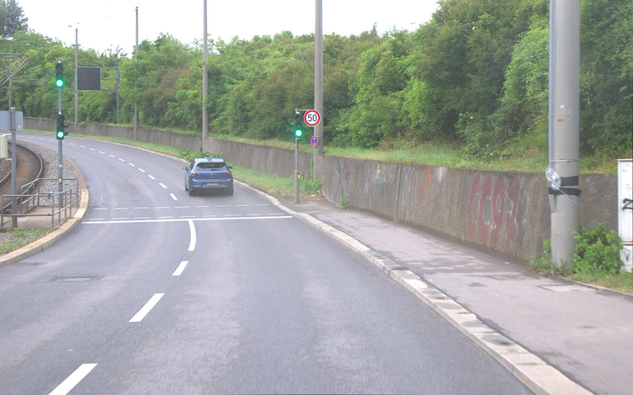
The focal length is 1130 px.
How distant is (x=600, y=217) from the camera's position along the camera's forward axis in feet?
51.6

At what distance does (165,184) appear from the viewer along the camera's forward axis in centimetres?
4864

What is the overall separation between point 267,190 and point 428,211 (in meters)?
18.2

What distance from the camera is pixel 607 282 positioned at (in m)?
13.9

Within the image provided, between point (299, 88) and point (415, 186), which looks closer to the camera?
point (415, 186)

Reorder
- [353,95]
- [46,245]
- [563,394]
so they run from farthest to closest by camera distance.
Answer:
[353,95] → [46,245] → [563,394]

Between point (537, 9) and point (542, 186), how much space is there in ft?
29.2

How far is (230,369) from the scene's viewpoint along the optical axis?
884cm

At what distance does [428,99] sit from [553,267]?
1691 cm

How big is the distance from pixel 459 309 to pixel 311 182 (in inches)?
1202

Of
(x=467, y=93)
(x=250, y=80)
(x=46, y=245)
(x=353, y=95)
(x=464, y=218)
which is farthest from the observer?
(x=250, y=80)

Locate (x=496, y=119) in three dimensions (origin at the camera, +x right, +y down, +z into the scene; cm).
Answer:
(439, -178, 2730)

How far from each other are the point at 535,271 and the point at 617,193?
1557 millimetres

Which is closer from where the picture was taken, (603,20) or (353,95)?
(603,20)

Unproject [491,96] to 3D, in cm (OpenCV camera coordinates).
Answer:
(414, -224, 2637)

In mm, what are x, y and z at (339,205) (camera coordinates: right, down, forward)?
(824, 394, 37103)

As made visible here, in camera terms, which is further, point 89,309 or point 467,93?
point 467,93

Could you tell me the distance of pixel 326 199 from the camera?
1551 inches

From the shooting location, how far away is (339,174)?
40.7 metres

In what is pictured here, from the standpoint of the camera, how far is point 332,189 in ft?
136

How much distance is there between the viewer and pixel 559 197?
1606 centimetres

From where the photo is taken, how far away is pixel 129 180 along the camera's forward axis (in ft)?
167

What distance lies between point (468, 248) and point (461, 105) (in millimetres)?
8030
